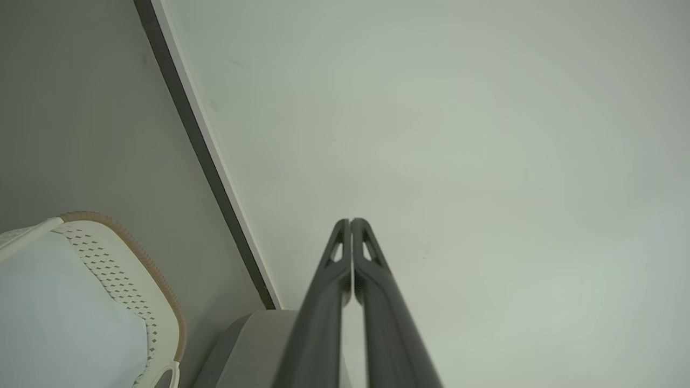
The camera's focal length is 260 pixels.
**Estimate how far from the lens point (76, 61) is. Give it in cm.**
That's 43 cm.

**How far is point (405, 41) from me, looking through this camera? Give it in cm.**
About 54 cm.

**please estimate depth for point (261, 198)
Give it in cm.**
Depth: 77 cm.

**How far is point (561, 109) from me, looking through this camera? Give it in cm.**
Somewhere near 58 cm.

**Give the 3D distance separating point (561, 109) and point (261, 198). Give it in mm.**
About 789 mm, straight-line.

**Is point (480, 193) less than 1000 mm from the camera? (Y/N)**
Y.

